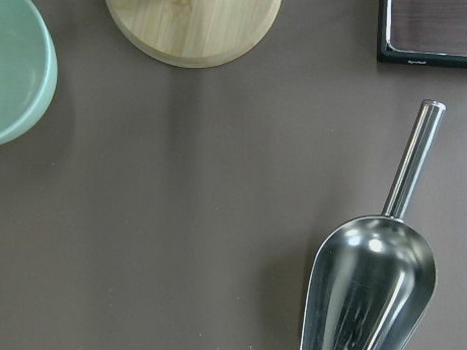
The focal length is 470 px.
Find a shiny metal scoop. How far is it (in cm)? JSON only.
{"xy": [366, 295], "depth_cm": 37.6}
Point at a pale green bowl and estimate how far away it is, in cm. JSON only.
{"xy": [0, 65], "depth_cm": 37.4}
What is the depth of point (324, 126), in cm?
40.1
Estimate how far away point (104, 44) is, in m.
0.392
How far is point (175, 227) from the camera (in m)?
0.391
